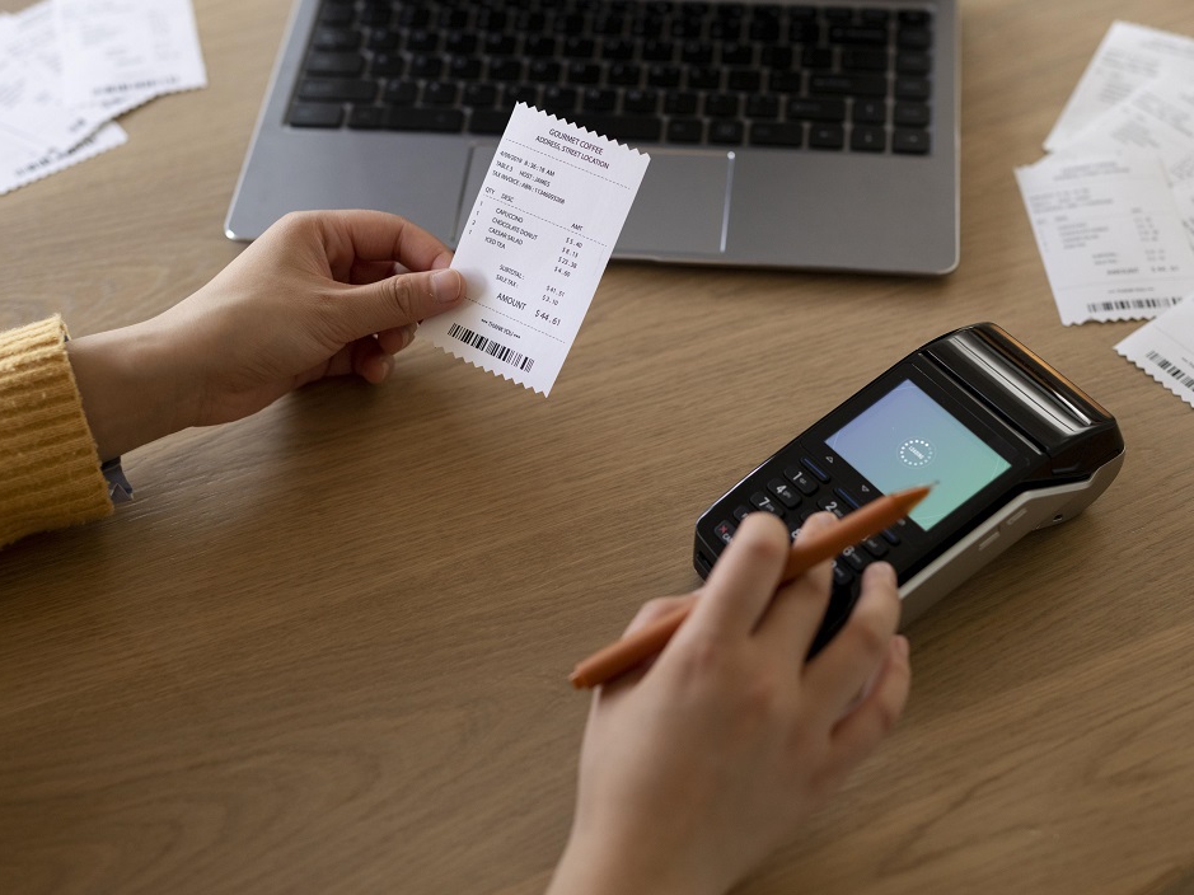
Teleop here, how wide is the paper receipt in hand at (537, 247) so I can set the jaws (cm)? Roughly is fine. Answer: About 5 cm across.
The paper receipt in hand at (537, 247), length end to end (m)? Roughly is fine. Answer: I'd put the paper receipt in hand at (537, 247) at 0.10 m.
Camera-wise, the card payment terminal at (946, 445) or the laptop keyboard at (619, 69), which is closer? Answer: The card payment terminal is closest.
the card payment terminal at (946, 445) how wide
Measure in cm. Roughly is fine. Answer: Something like 8 cm.
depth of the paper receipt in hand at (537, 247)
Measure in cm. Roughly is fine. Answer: That's 71 cm.
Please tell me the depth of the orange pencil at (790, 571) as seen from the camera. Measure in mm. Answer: About 620 mm.
